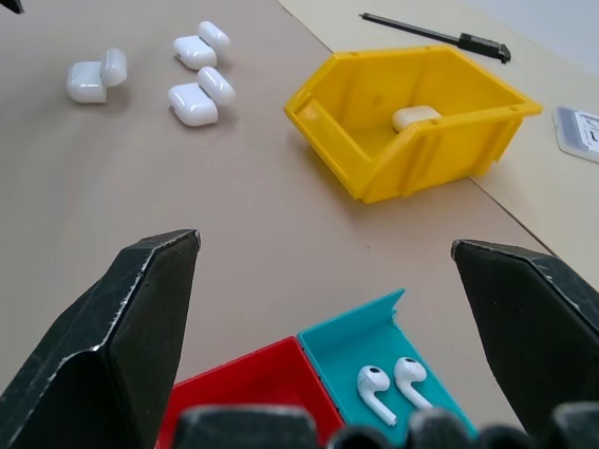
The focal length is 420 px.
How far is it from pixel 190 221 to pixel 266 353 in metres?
0.122

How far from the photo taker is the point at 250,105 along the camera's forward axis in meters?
0.391

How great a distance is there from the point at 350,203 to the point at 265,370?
15.5 cm

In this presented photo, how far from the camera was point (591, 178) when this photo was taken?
0.401 m

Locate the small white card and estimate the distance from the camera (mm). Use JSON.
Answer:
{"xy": [592, 135], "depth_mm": 440}

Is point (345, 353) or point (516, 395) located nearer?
point (516, 395)

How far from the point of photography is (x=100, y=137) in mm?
323

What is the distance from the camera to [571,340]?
0.207 feet

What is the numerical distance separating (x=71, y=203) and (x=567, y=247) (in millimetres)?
364

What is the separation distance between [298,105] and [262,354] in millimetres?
214

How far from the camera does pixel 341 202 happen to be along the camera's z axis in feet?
1.041

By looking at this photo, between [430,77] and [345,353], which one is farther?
[430,77]

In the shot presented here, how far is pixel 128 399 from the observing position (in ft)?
0.200

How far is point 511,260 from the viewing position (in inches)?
2.98

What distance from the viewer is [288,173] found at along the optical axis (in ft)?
1.081

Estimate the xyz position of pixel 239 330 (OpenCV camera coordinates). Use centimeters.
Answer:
(-3.3, 5.8, 22.9)

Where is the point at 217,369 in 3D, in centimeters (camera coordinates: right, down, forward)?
(-3.5, 6.2, 18.0)

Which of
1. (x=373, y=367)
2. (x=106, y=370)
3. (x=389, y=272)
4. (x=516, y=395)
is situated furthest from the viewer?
(x=389, y=272)
